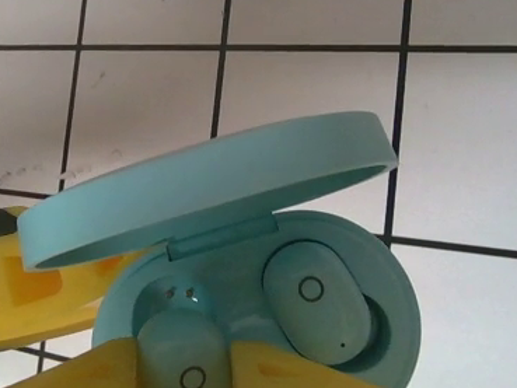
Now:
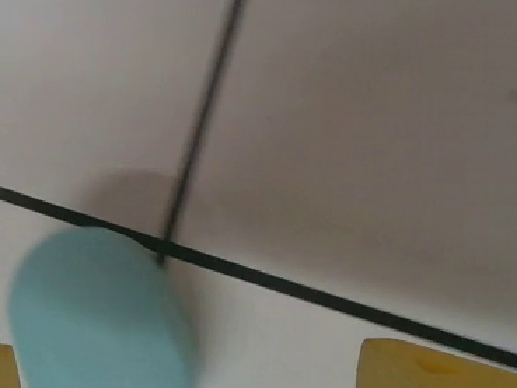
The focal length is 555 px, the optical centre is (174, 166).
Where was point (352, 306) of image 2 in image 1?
out of view
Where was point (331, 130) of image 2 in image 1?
out of view
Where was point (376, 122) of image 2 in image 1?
out of view
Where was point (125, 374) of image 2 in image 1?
out of view
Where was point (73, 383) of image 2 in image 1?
out of view
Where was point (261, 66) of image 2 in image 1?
out of view
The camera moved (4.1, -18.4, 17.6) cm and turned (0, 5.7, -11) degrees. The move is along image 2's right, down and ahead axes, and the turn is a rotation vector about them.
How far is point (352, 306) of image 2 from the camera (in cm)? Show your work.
In image 1: out of view, so can't triangulate
Depth by eye ≈ 14.4 cm
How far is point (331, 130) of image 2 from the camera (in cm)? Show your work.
In image 1: out of view, so can't triangulate
Depth by eye ≈ 15.2 cm
